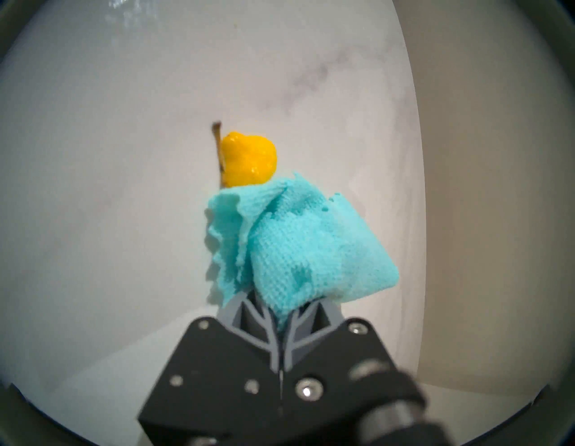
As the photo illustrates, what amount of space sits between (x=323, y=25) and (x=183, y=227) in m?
0.210

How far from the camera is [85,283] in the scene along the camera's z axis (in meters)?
0.058

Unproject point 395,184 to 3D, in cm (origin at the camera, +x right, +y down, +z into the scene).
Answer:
(17.1, -5.5, 32.6)

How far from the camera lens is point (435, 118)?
2.096 feet

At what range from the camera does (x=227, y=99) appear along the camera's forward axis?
99 millimetres

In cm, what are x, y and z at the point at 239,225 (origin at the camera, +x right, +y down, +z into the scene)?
(-2.0, 0.2, 9.8)

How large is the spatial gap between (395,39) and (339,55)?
0.397m

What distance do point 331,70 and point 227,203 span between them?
163mm

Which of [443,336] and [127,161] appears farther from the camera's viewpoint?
[443,336]

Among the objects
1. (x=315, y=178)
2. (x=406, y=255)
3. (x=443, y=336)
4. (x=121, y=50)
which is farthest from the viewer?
(x=443, y=336)

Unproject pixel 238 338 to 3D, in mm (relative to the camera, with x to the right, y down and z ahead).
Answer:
(-14, 37, 65)

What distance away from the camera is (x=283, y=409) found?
44 millimetres

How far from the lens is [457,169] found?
630mm

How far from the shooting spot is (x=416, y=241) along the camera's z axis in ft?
1.570

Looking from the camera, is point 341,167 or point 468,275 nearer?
point 341,167

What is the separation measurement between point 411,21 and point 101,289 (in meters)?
1.006

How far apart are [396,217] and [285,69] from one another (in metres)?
0.281

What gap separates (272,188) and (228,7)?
0.101m

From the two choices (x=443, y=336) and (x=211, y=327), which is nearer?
(x=211, y=327)

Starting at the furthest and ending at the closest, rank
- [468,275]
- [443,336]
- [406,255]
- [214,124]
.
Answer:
[443,336] > [468,275] > [406,255] > [214,124]

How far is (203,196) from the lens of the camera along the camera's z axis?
0.090m

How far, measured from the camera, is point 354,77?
0.215 metres

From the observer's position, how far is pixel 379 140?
0.267 meters
